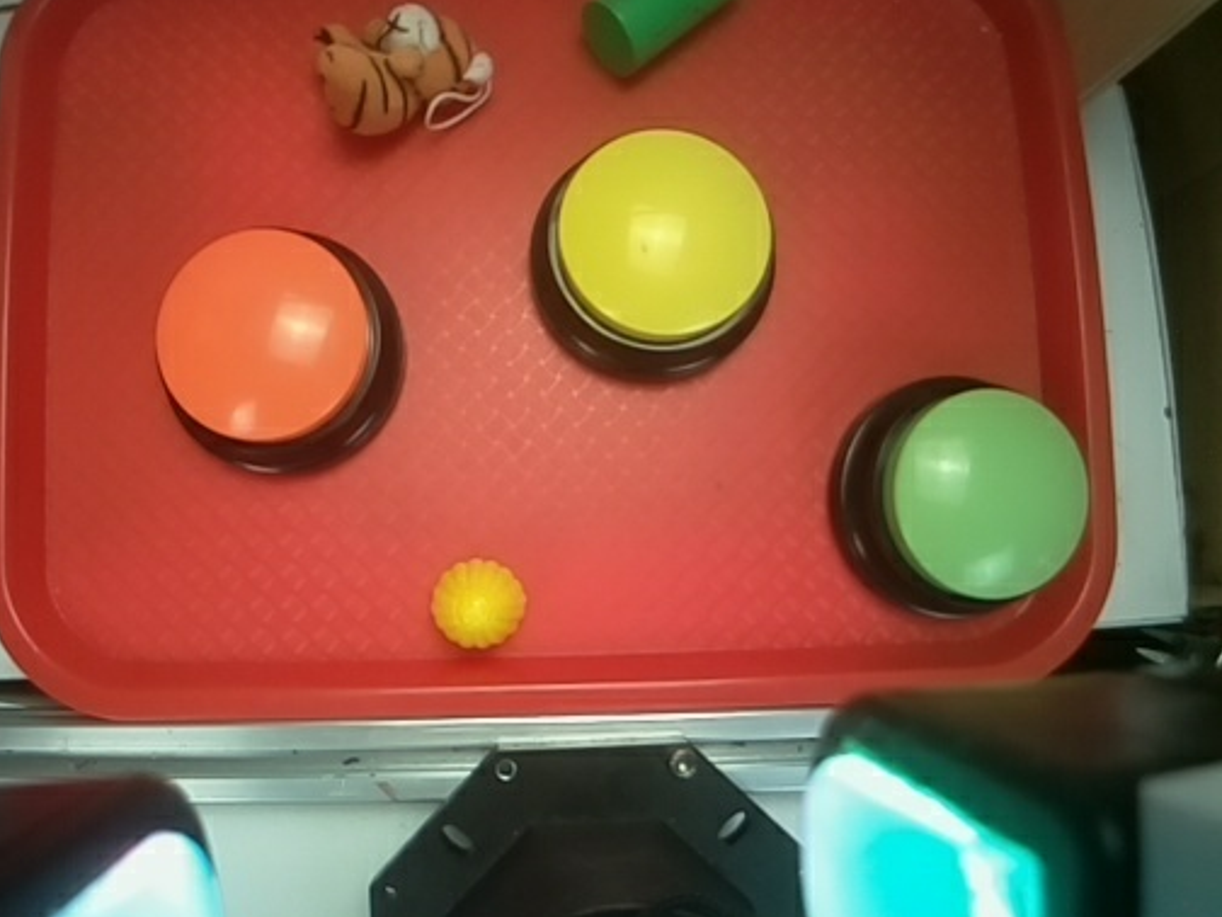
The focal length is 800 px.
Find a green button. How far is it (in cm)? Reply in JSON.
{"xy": [978, 491], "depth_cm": 25.0}
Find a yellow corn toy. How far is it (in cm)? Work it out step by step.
Pixel: (478, 602)
Endpoints: (438, 585), (520, 626)
Apparent size = √((520 - 438)² + (626 - 585)²) = 92 px
Real size ≈ 3.1 cm
Depth = focal length × real size / apparent size = 800 × 3.1 / 92 = 27.0 cm
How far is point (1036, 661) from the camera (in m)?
0.27
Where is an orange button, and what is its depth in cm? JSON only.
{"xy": [267, 338], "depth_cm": 24.9}
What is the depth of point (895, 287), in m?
0.29
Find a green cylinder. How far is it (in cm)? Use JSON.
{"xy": [672, 1], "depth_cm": 26.5}
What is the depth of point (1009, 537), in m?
0.25
